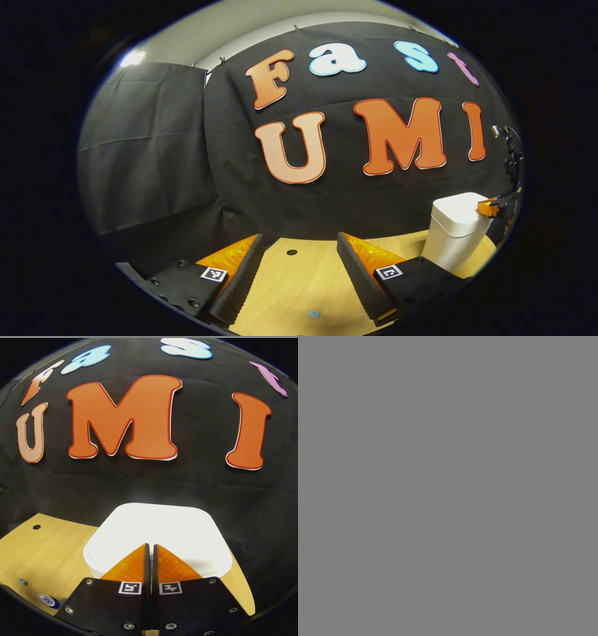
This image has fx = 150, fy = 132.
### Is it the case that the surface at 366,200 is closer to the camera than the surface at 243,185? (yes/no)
Yes.

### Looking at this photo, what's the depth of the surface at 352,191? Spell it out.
Twenty inches.

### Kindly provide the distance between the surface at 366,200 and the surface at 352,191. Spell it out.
Three inches.

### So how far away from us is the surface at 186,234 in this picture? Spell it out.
Seventeen inches.

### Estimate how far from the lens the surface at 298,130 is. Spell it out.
Twenty-one inches.

